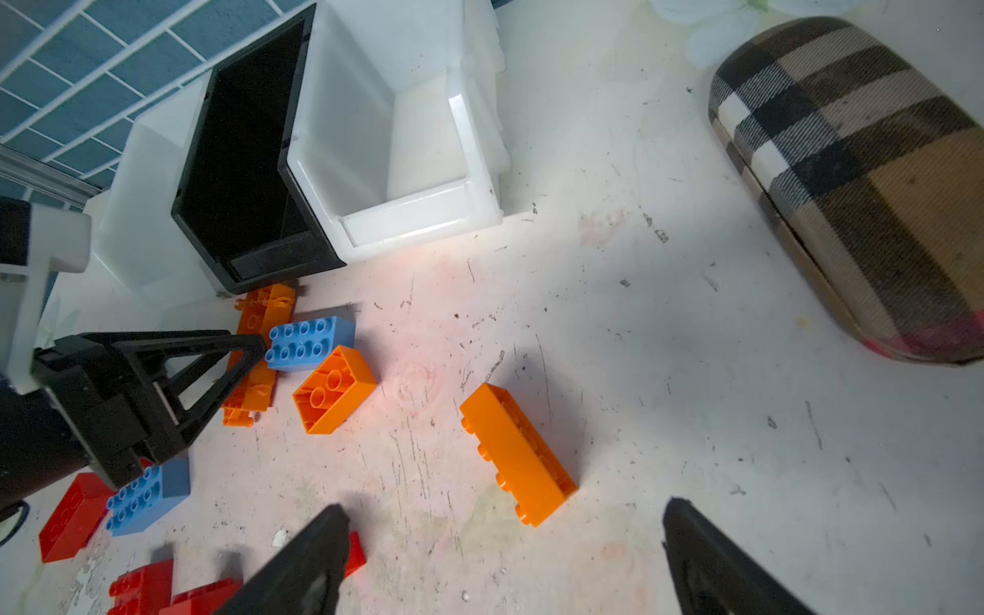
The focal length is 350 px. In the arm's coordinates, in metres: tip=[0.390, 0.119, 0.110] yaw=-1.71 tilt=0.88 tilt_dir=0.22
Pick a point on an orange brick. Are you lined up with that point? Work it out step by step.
Orange brick: at (516, 452)
Spot straight below the gripper: (558, 492)
Error right in the image ≈ -0.019 m
Error up in the image ≈ 0.015 m
Image right, in the arm's axes = (cos(yaw), sin(yaw)) = (cos(-1.71), sin(-1.71)) = (-0.139, -0.990)
Image up, in the arm's axes = (-sin(yaw), cos(yaw)) = (0.990, -0.139)
Move = error right * image right + error up * image up = -0.019 * (-0.139, -0.990) + 0.015 * (0.990, -0.139) = (0.017, 0.017) m
Goal = tip + move = (0.390, 0.119) + (0.017, 0.017) = (0.407, 0.136) m
Length of the move = sqrt(0.017^2 + 0.017^2) = 0.024 m
Lined up (within 0.02 m)? 0.024 >= 0.02, so no
